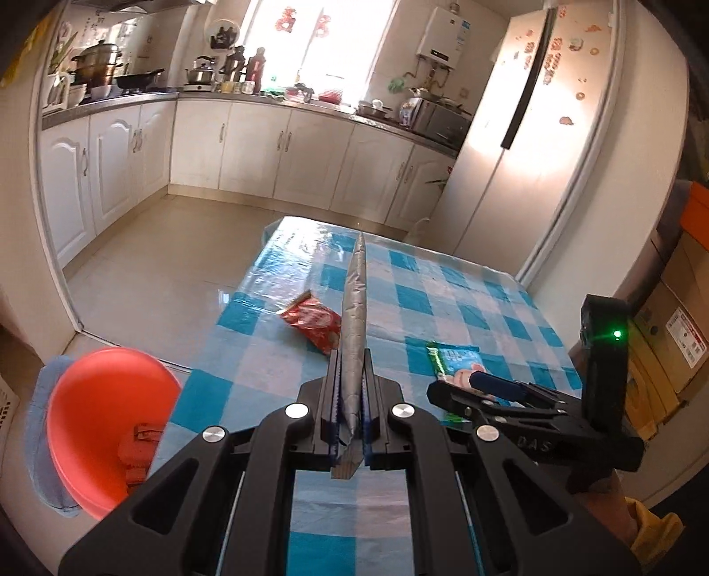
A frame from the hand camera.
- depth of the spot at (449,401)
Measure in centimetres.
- About 15.9 centimetres.
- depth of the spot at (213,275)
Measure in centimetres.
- The depth is 112.5 centimetres.
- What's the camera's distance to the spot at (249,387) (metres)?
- It's about 0.207 metres away.
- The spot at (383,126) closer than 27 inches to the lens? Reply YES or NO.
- NO.
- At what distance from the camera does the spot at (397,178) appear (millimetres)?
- The spot at (397,178) sits about 1674 millimetres away.
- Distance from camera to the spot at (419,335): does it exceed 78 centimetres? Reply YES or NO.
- NO.
